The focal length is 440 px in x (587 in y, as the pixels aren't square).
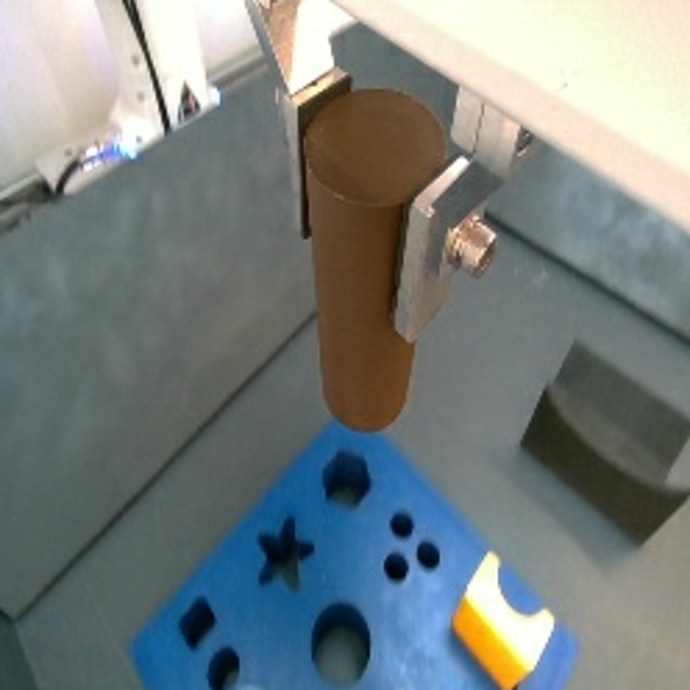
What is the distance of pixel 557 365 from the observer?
497 mm

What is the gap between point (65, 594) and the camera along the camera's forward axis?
36.9cm

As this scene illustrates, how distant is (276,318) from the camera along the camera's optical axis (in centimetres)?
49.9

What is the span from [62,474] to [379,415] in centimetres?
32.8

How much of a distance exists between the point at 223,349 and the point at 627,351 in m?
0.459

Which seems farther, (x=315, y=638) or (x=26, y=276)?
(x=26, y=276)

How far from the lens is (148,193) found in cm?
42.4

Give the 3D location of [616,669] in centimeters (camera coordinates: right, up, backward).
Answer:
(21.5, -19.3, -34.5)

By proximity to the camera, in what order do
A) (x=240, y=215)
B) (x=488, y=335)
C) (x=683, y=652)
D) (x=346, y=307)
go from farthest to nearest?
(x=488, y=335), (x=240, y=215), (x=683, y=652), (x=346, y=307)

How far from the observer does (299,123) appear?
0.441 feet

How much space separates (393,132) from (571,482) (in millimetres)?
379

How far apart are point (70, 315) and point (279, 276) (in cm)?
21.1

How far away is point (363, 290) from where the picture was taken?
0.458ft

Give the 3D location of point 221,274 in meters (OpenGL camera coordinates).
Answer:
(-0.132, 0.057, -0.462)

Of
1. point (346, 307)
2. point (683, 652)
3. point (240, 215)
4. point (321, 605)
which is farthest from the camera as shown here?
point (240, 215)

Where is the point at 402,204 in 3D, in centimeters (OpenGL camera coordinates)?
(1.6, 2.9, -12.1)

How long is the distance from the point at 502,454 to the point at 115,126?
1.964 feet

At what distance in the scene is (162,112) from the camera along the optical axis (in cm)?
55.6

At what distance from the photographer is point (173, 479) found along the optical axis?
425 mm

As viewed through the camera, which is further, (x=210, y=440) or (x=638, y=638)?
(x=210, y=440)

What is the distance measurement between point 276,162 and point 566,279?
1.259 feet

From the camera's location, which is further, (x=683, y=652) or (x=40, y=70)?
(x=40, y=70)

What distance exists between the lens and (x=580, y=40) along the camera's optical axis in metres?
0.067
